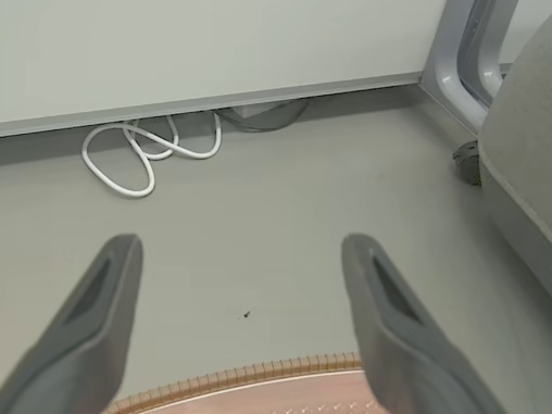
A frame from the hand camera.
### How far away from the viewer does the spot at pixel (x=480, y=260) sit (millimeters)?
653

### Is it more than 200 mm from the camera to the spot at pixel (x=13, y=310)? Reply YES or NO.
YES.

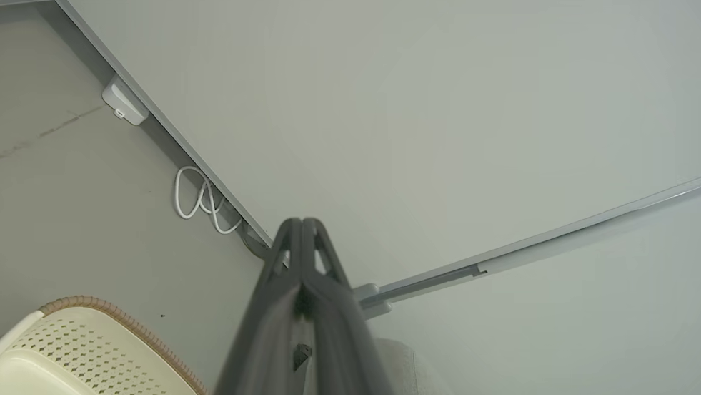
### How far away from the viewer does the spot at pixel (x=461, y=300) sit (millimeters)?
946

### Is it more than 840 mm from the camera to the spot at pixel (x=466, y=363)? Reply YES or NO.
YES.

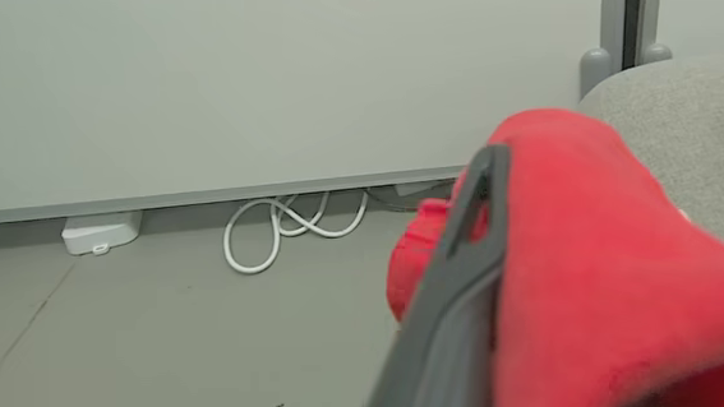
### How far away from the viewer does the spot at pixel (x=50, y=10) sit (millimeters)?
784

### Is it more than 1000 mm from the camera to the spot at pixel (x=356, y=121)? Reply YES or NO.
NO.

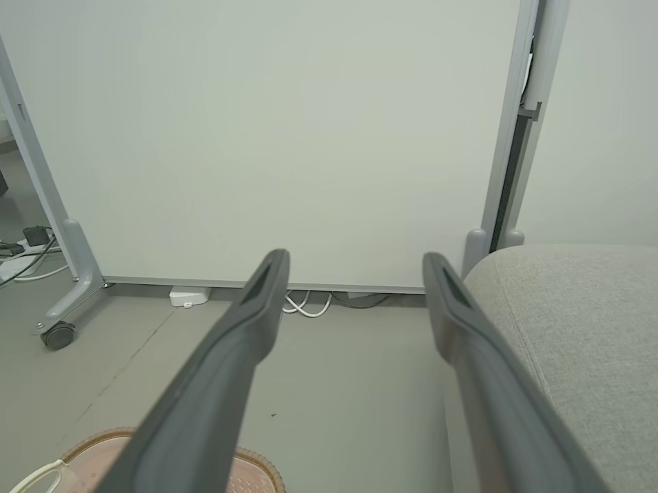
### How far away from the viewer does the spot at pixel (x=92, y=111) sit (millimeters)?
690

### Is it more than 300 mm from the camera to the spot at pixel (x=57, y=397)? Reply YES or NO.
YES.

